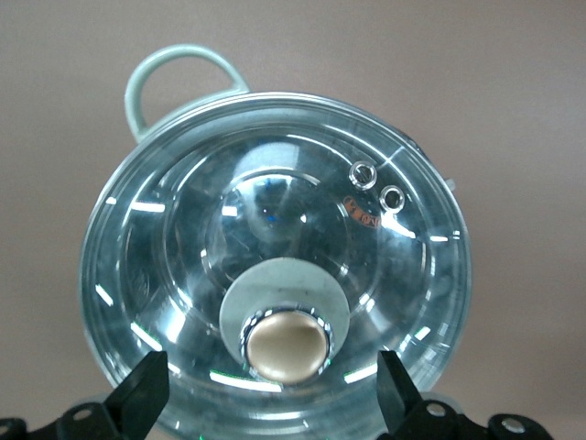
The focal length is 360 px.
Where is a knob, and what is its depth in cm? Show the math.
Pixel: (285, 345)
Endpoints: (235, 279), (332, 357)
Apparent size = sqrt((332 - 235)^2 + (357 - 279)^2) = 124 px
True size ≈ 6.3 cm
Depth = focal length * true size / apparent size = 360 * 6.3 / 124 = 18.3 cm
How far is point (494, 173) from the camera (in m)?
0.358
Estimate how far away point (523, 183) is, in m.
0.364
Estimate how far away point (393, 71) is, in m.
0.325
